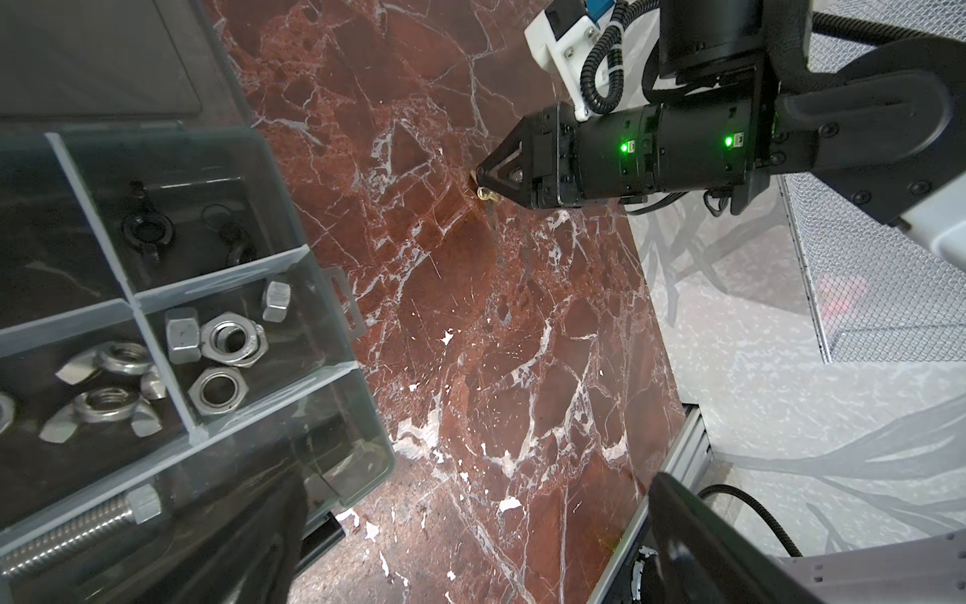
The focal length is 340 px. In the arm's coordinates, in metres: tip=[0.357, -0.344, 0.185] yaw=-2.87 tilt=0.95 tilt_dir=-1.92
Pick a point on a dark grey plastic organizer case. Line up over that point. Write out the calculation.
Dark grey plastic organizer case: at (85, 294)
Going straight down, the gripper lands at: (313, 440)
Offset right in the image: about -0.112 m
Offset up in the image: about 0.071 m
Image right, in the arm's axes = (cos(yaw), sin(yaw)) = (cos(-2.87), sin(-2.87)) = (-0.963, -0.268)
Image up, in the arm's axes = (-sin(yaw), cos(yaw)) = (0.268, -0.963)
Move = offset right * image right + offset up * image up = -0.112 * (-0.963, -0.268) + 0.071 * (0.268, -0.963) = (0.127, -0.038) m
New position = tip + move = (0.357, -0.344) + (0.127, -0.038) = (0.484, -0.382) m
Length of the move = sqrt(0.127^2 + (-0.038)^2) = 0.133 m
Lined up to begin with (within 0.02 m)? 0.133 >= 0.02, so no
